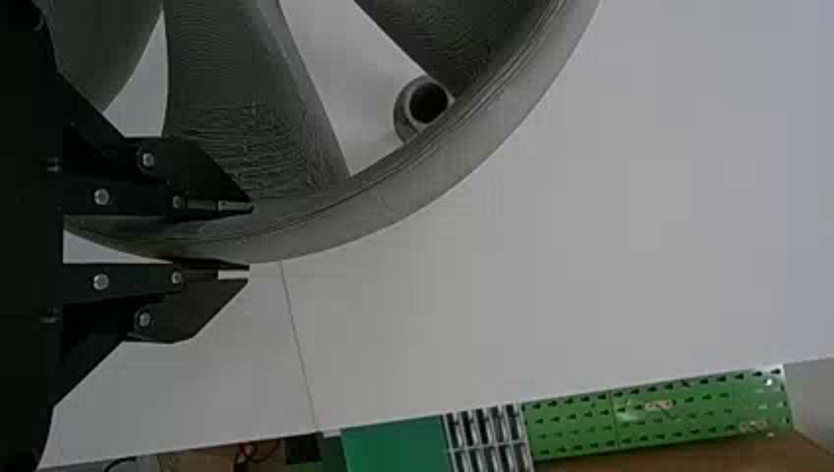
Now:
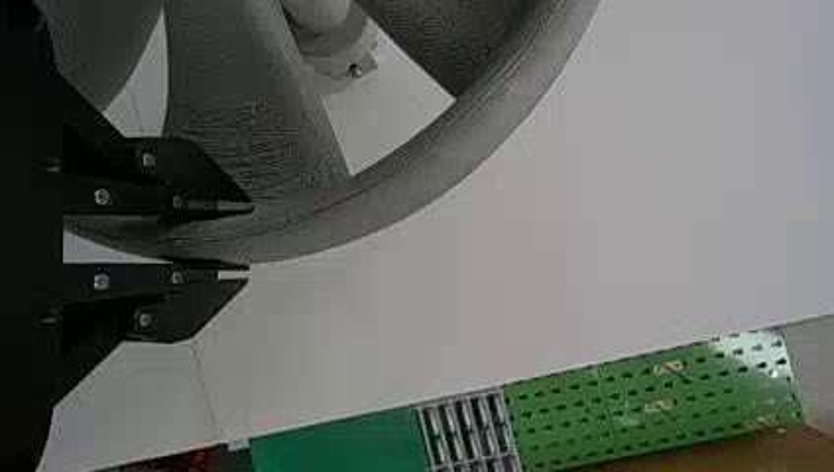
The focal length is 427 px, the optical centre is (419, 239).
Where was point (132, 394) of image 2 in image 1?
[249, 389]
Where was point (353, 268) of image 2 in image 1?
[430, 303]
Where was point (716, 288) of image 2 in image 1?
[716, 335]
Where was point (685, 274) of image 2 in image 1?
[692, 323]
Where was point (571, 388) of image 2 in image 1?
hidden
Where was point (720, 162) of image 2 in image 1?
[727, 238]
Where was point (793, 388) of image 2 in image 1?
[785, 396]
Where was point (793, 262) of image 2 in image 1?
[778, 319]
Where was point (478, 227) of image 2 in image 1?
[532, 277]
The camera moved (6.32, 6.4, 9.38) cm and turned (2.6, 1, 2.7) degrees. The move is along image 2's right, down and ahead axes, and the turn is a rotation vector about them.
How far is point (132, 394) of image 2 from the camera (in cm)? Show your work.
Same point in image 1: (249, 389)
Lens distortion: small
With the camera's turn undone = (249, 389) rotated by (-2.6, -1, -2.7) degrees = (245, 421)
Parallax in x = 245 - 132 = 113 px
Pixels from centre = 245 - 419 = -174 px
Depth = (focal length * move right - pixels from centre * move ahead) / parallax = (427 * 6.32 - (-174) * 9.38) / 113 = (2698.64 - (-1632.12)) / 113 = 4330.76 / 113 = 38.3 cm
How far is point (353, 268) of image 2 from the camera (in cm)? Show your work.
Same point in image 1: (430, 303)
Lens distortion: small
With the camera's turn undone = (430, 303) rotated by (-2.6, -1, -2.7) degrees = (426, 323)
Parallax in x = 426 - 353 = 73 px
Pixels from centre = 426 - 419 = 7 px
Depth = (focal length * move right - pixels from centre * move ahead) / parallax = (427 * 6.32 - 7 * 9.38) / 73 = (2698.64 - 65.66) / 73 = 2632.98 / 73 = 36.1 cm
